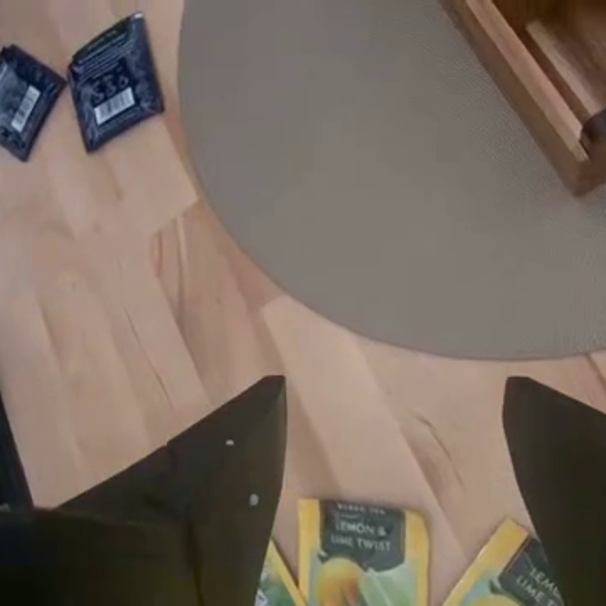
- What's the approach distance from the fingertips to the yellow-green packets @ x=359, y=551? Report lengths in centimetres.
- About 10.9 cm.
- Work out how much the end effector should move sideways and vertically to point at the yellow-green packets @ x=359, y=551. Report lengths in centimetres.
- I'd say 0.6 cm to the left and 14.7 cm down.
